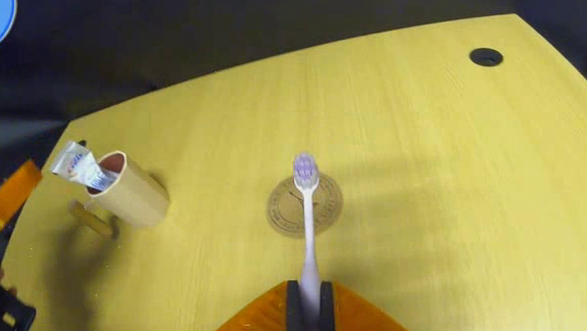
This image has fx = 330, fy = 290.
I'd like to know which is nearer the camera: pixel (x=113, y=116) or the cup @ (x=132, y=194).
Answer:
The cup @ (x=132, y=194)
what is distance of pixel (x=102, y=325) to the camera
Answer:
34.0 centimeters
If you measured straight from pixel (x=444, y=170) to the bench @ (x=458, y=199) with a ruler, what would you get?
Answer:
4.4 centimeters
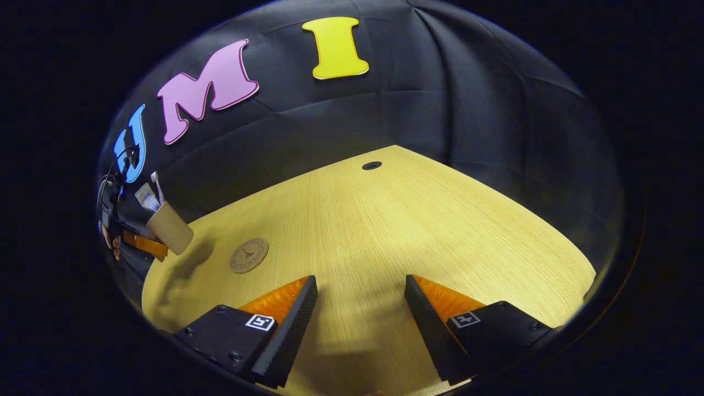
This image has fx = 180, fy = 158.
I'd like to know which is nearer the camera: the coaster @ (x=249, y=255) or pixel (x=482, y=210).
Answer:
Pixel (x=482, y=210)
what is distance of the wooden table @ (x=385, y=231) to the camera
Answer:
22.6 centimeters
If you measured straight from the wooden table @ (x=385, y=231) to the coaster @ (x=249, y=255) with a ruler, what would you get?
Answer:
22.4 centimeters
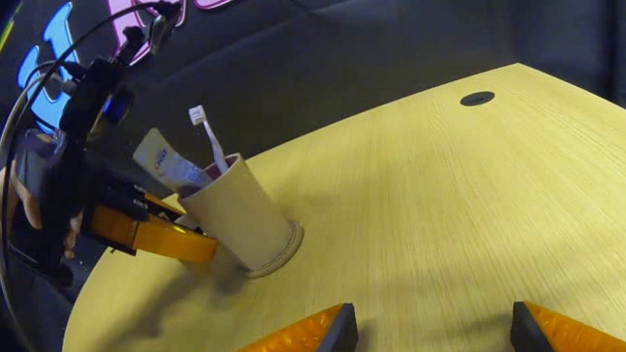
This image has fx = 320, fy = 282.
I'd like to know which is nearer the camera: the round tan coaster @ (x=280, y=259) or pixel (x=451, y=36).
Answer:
The round tan coaster @ (x=280, y=259)
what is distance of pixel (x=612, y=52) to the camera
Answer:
30.8 centimeters
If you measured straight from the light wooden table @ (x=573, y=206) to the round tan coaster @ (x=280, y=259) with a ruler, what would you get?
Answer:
25.5 centimeters
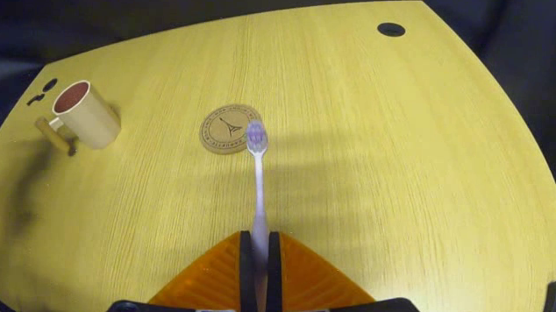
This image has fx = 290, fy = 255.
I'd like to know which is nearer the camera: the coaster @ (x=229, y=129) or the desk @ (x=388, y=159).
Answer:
The desk
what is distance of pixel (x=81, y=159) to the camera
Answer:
39.2 centimeters
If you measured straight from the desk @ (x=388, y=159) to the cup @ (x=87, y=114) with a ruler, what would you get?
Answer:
41.7 centimeters
